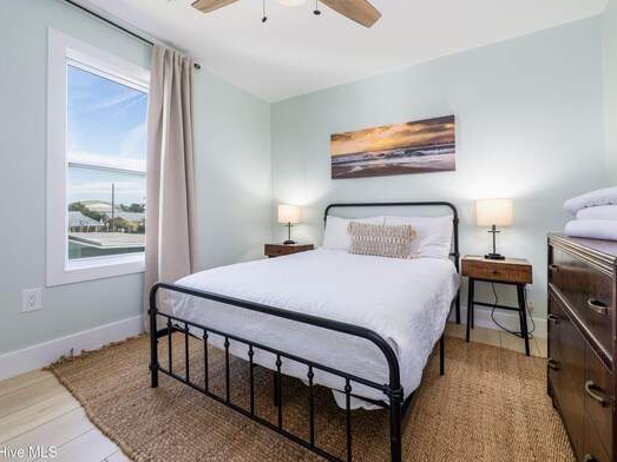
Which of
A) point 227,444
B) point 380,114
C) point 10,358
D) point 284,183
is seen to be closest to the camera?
point 227,444

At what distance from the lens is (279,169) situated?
3878 millimetres

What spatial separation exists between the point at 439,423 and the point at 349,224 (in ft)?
5.92

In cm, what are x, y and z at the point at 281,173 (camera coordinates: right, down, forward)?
(-35, -79, 386)

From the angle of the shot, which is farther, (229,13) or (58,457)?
(229,13)

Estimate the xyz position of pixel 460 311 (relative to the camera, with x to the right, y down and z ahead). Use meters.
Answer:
(1.49, 0.78, 2.65)

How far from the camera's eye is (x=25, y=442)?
4.64ft

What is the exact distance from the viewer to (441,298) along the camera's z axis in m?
1.67

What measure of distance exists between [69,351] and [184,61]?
263 centimetres

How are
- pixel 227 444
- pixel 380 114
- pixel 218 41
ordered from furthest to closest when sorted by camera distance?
pixel 380 114, pixel 218 41, pixel 227 444

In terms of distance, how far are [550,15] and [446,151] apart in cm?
124

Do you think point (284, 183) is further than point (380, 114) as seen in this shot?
Yes

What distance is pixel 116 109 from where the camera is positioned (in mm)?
2607

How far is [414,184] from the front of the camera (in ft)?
9.46

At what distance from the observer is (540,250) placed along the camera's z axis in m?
2.30

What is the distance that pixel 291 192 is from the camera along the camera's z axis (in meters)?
3.79

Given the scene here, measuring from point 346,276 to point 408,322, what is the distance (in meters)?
0.61

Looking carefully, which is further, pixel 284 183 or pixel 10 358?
pixel 284 183

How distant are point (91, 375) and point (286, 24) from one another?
2924 mm

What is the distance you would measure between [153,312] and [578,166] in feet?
10.8

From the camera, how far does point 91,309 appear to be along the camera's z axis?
233 cm

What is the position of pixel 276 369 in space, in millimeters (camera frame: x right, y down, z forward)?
(-138, 633, 1324)

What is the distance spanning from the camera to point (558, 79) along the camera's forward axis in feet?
7.19
